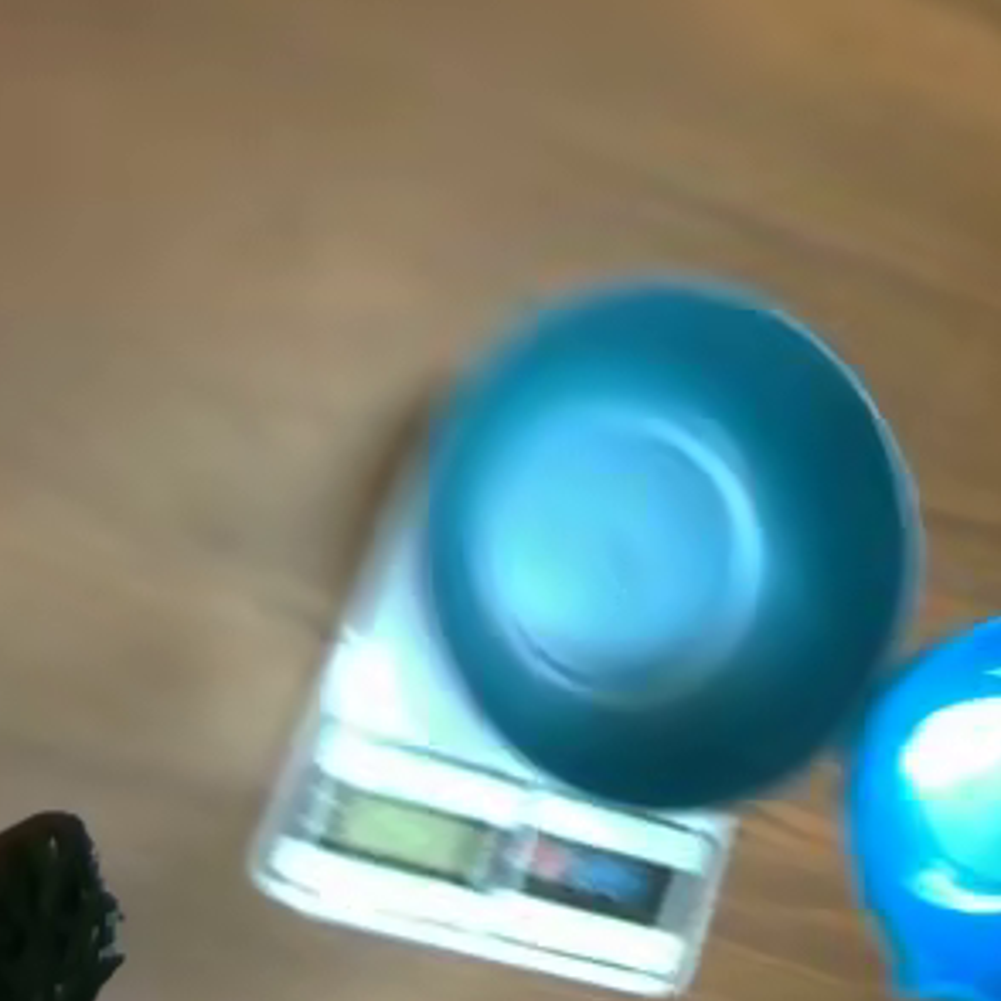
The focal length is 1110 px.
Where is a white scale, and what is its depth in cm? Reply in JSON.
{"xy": [423, 842], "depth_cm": 38.3}
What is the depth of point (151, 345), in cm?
39.4
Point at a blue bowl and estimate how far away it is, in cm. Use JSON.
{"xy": [672, 526], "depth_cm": 41.2}
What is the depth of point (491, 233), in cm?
44.6
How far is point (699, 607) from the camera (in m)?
0.410
